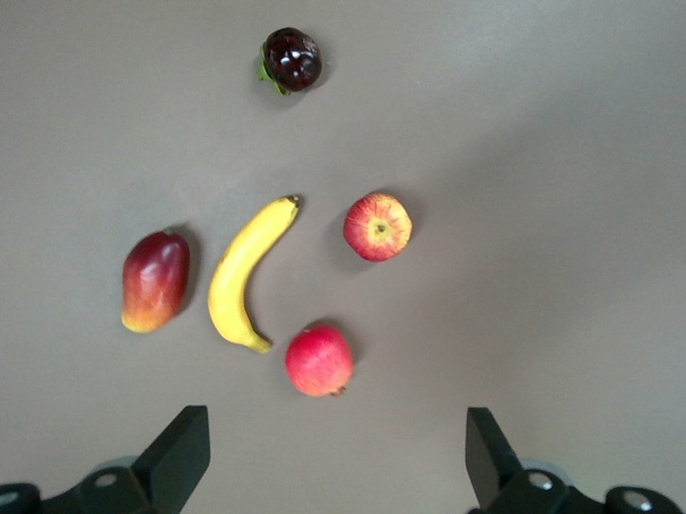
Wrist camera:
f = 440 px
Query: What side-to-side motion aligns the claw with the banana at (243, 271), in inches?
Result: 5.0 in to the left
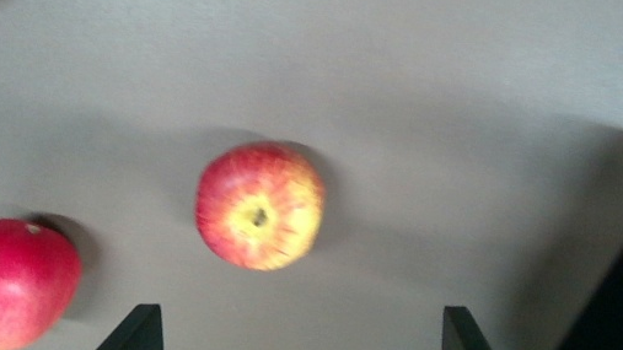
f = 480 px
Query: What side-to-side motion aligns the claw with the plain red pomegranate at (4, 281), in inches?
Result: 7.0 in to the left
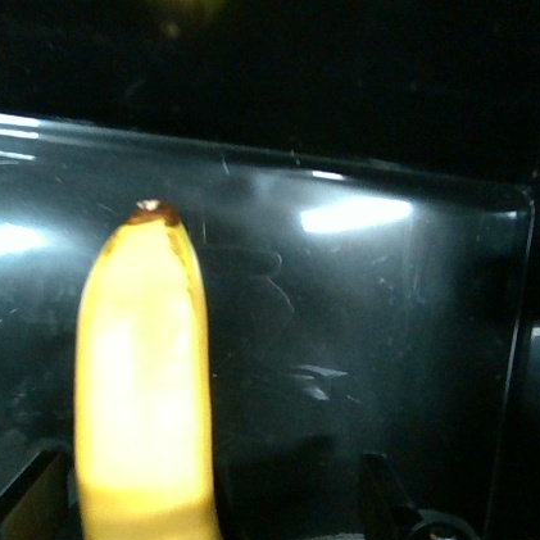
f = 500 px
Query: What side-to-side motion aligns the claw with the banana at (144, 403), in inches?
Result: 0.6 in to the left
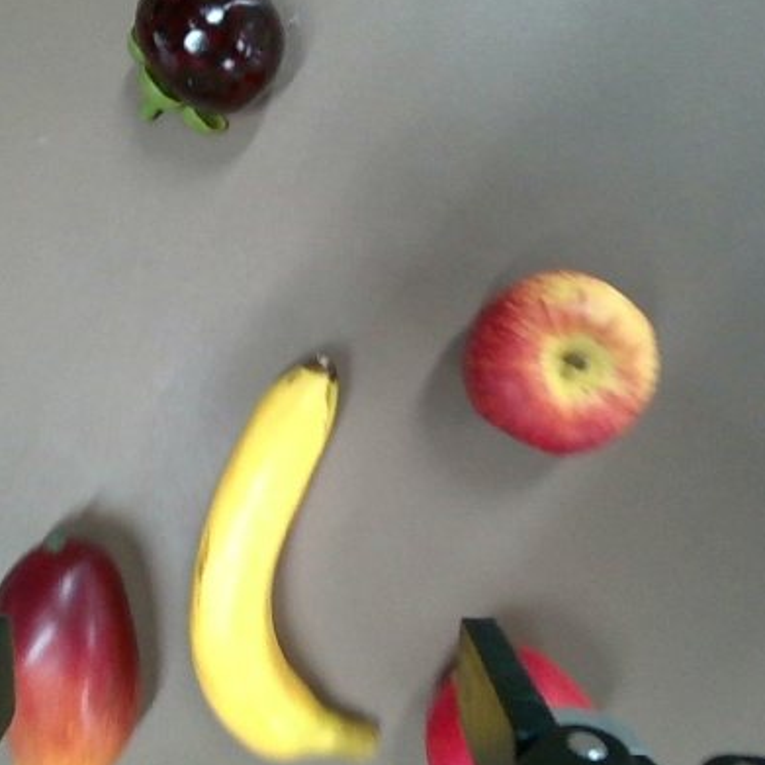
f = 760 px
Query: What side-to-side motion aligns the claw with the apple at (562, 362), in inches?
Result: 4.6 in to the right
